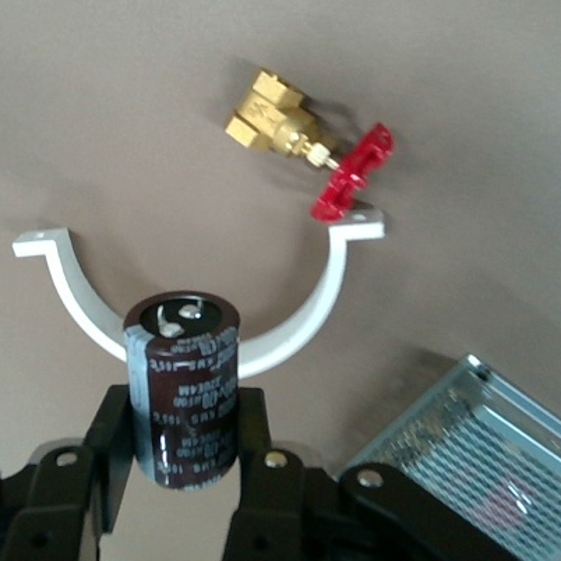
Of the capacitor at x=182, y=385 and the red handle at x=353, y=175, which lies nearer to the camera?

The capacitor sits closer.

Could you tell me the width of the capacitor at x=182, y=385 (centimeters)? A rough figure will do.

Looks like 3 centimeters.

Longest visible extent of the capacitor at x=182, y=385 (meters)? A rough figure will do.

Best guess, 0.05 meters.

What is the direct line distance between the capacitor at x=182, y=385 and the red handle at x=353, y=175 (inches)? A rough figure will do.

It's about 5 inches.

